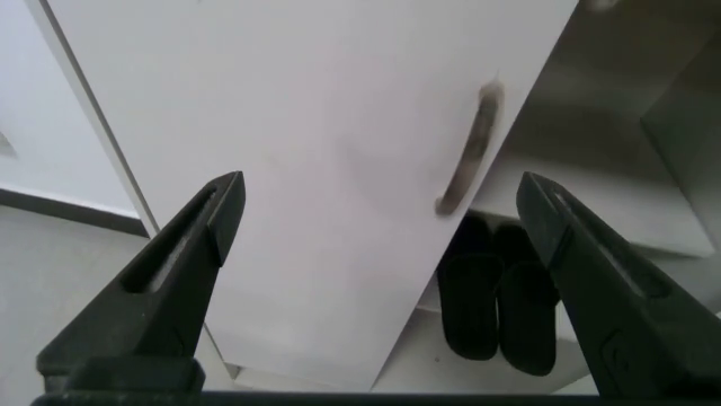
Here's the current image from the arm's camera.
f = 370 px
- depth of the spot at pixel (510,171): 37 cm
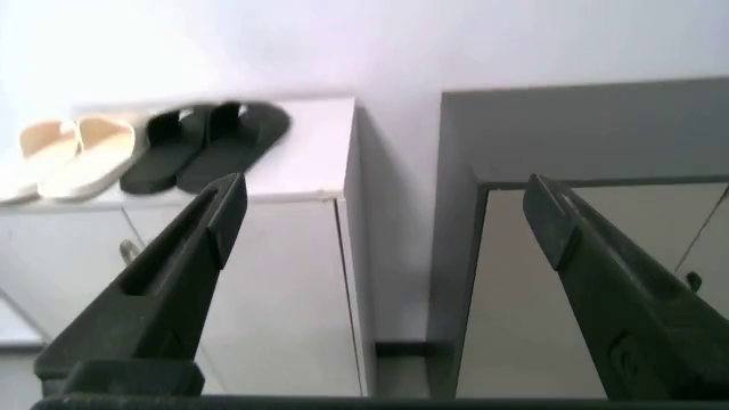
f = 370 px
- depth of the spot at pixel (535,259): 46 cm
